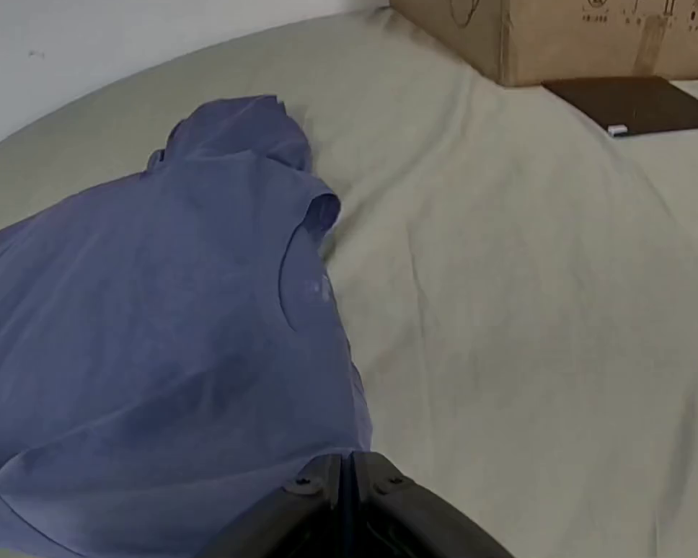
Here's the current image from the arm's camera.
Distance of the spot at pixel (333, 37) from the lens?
approximately 75.1 cm

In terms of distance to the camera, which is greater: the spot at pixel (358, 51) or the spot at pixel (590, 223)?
the spot at pixel (358, 51)

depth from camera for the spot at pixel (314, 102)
approximately 53.7 cm

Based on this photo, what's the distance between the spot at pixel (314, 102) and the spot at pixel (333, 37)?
approximately 33.0 cm

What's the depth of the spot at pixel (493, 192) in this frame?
approximately 36.6 cm

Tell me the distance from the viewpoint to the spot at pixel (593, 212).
approximately 33.4 cm

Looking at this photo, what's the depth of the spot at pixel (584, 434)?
approximately 21.7 cm

